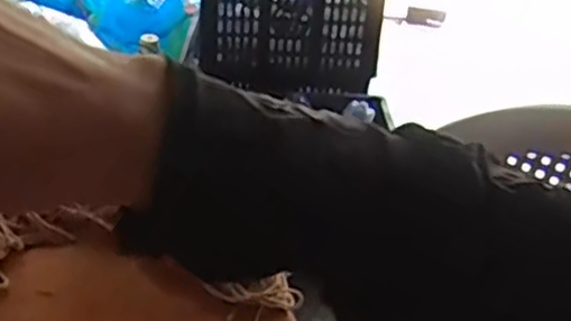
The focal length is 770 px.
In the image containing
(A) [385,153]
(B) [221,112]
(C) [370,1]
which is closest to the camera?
(B) [221,112]

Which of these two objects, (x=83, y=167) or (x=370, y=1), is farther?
(x=370, y=1)

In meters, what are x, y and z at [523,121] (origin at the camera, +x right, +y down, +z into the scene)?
(0.266, -0.044, 0.870)

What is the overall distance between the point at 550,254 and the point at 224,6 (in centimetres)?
153.8

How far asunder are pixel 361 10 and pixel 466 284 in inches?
59.88

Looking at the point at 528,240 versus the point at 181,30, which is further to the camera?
the point at 181,30

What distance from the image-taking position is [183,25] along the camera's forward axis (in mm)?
2135

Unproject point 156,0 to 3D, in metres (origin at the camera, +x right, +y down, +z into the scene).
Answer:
(-0.385, -0.477, 2.262)

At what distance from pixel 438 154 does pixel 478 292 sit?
51mm

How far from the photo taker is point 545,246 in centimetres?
28.3

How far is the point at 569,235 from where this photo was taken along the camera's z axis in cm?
29.1

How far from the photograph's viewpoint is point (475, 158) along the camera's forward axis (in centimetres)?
27.4

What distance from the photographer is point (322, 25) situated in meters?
1.78

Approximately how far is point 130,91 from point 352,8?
1.57 meters

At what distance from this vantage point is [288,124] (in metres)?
0.26

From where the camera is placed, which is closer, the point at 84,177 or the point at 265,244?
the point at 84,177

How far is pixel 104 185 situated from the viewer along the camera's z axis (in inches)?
9.20

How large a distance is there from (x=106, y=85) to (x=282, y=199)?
2.90 inches

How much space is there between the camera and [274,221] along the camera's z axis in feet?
0.88

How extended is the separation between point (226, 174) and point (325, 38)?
61.64 inches

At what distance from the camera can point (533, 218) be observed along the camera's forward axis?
28.7 centimetres

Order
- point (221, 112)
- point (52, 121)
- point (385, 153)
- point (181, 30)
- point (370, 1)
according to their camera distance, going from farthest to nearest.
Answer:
point (181, 30) > point (370, 1) > point (385, 153) > point (221, 112) > point (52, 121)

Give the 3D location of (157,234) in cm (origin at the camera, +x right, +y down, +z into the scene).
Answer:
(-4.3, 2.4, 25.5)
